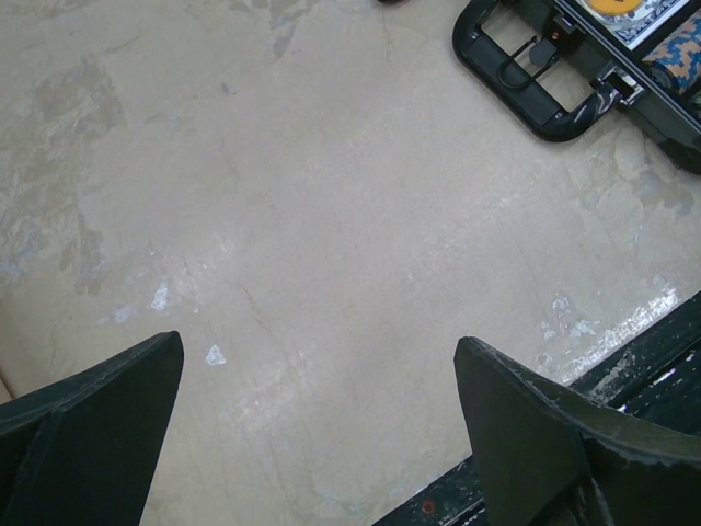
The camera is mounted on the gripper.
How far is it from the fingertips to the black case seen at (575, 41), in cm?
33.4
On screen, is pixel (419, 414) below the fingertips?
yes
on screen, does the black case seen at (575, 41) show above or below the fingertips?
above
